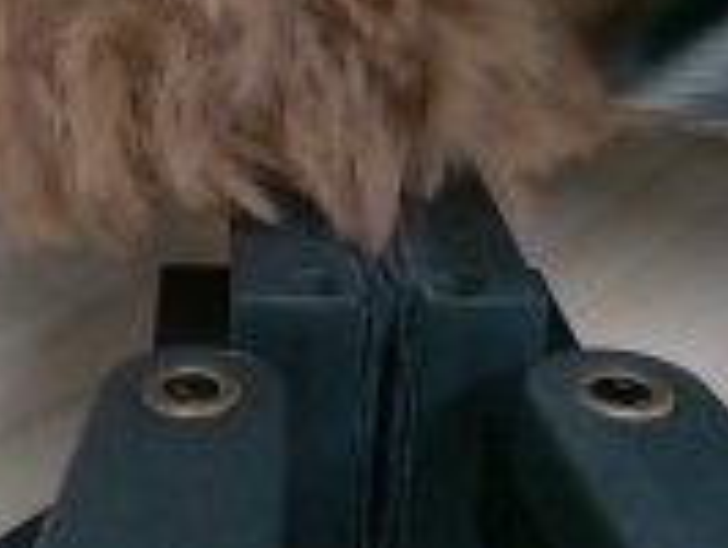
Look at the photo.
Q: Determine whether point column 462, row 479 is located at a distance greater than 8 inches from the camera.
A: no
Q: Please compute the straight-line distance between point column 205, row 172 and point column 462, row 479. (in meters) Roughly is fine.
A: 0.03 meters
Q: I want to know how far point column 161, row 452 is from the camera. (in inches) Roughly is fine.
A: 3 inches
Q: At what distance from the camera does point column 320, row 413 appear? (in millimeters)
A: 82 millimeters
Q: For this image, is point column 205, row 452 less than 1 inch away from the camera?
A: no
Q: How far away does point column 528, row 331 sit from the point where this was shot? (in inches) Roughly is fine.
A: 3 inches
